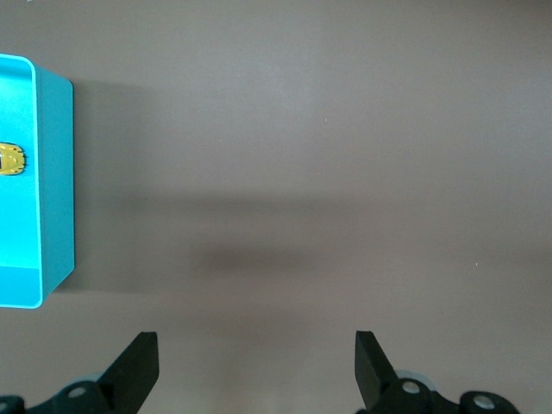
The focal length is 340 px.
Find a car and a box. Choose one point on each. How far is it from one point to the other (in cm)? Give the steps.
Car: pixel (10, 159), depth ≈ 49.1 cm
Box: pixel (54, 181), depth ≈ 45.4 cm
Gap in the image plane ≈ 9.8 cm
Depth gap = 49.1 − 45.4 = 3.7 cm
Total distance = √(gap in the image plane² + depth gap²) = √(9.8² + 3.7²) = 10.5 cm
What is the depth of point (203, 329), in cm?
59.1
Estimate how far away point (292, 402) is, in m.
0.640
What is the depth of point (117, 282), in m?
0.560
